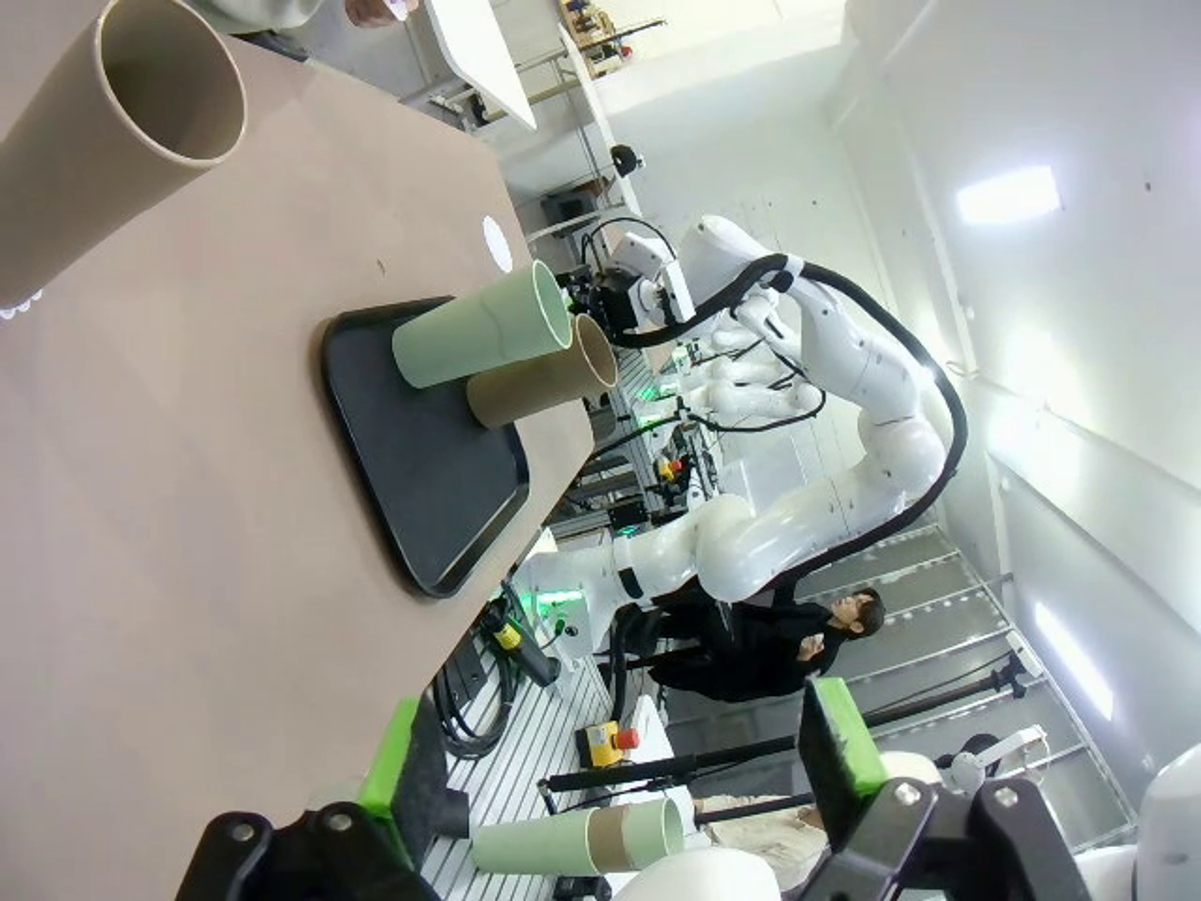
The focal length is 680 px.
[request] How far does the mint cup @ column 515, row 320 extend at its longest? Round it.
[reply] About 17 centimeters
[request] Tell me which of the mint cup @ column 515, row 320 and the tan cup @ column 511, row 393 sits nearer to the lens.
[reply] The mint cup
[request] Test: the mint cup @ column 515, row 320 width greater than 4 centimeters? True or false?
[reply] True
